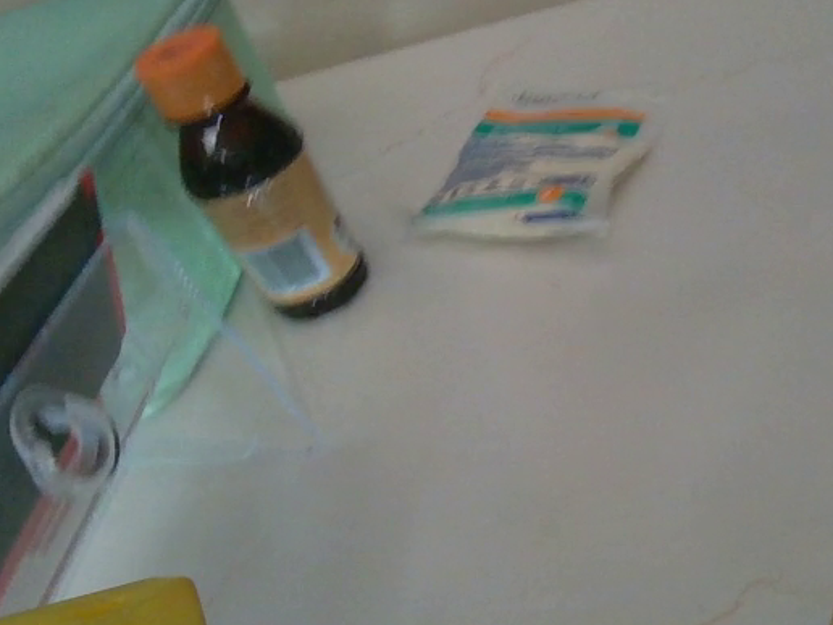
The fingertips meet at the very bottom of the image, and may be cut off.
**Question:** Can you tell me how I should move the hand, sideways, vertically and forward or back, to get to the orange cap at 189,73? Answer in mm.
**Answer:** 98 mm left / 71 mm up / 140 mm forward

